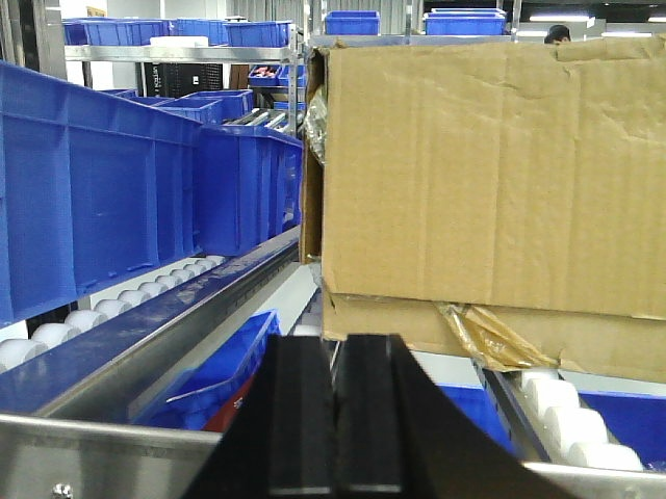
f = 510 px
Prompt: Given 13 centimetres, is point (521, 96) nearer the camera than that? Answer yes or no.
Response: No

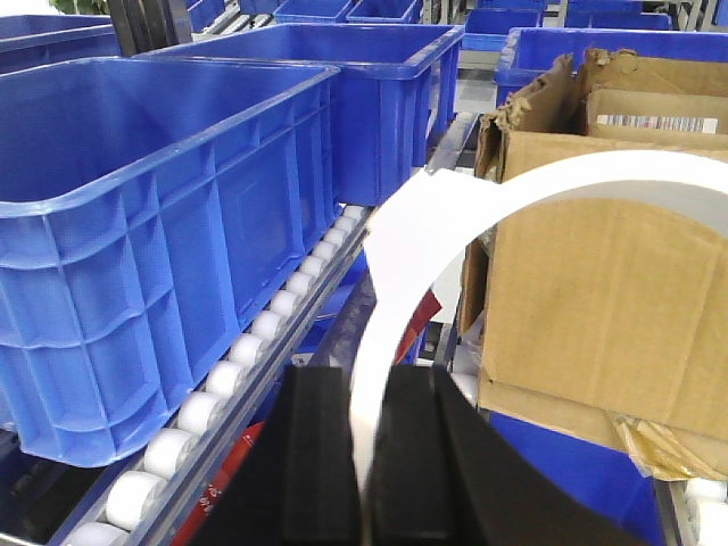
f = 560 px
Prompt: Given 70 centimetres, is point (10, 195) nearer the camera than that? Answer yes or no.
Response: Yes

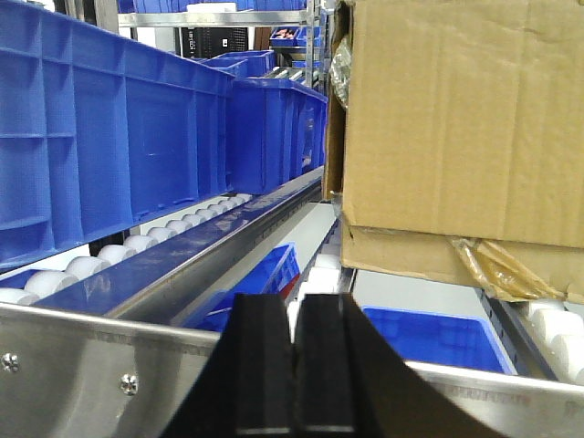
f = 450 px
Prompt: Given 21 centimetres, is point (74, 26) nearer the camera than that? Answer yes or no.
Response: No

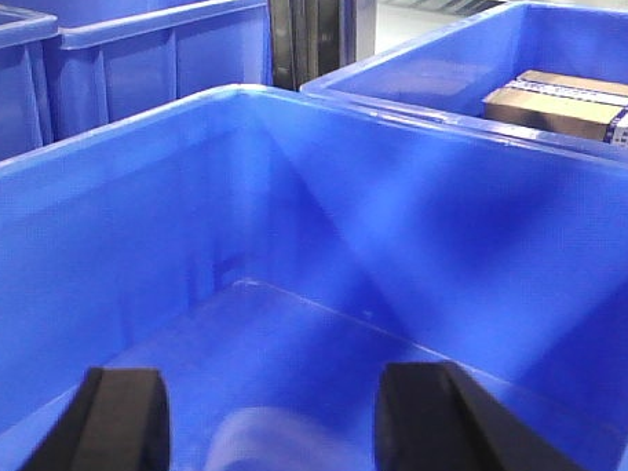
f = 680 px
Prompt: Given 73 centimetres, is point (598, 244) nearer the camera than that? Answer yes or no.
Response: Yes

